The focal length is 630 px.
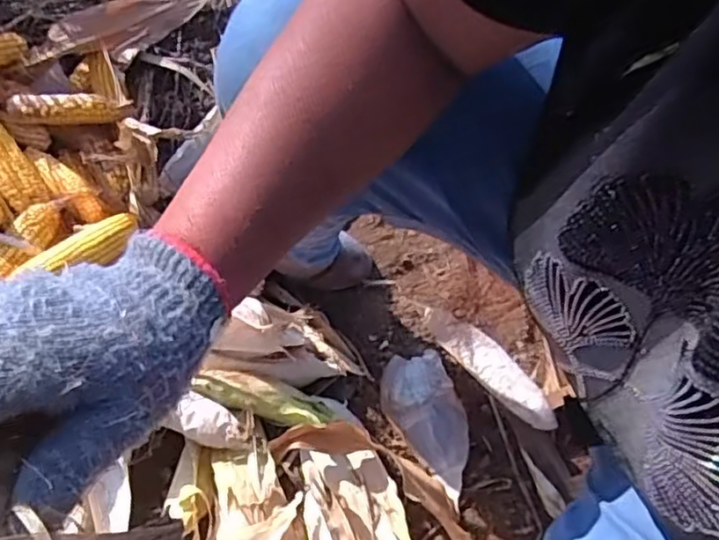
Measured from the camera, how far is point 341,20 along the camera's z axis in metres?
0.321

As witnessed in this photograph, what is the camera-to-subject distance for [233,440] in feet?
2.318

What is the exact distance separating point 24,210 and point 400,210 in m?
0.520

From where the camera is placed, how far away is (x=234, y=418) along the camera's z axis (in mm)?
711

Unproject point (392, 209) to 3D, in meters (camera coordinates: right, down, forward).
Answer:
(0.020, -0.044, 0.481)

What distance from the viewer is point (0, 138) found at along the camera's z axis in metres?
0.751

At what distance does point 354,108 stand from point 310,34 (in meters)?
0.043

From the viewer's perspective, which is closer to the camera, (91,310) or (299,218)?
(91,310)

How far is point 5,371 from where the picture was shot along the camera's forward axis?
0.692 feet

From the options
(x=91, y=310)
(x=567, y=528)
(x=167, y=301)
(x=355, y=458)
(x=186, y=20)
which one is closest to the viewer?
(x=91, y=310)

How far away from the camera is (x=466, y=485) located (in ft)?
2.438

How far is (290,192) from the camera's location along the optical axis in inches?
12.48

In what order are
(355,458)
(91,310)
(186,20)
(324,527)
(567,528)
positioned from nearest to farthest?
(91,310), (567,528), (324,527), (355,458), (186,20)

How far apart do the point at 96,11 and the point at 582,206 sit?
0.788 meters

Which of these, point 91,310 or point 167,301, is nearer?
point 91,310

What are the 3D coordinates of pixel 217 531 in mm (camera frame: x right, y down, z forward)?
(-156, 284, 659)

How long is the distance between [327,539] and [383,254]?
1.187 ft

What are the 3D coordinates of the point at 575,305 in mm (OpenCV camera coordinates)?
(98, 18, 317)

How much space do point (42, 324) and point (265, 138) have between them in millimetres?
141

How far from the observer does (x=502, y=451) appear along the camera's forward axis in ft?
2.461

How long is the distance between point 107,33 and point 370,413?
2.051 ft

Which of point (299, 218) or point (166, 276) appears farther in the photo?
point (299, 218)

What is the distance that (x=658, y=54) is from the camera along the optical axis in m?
0.247
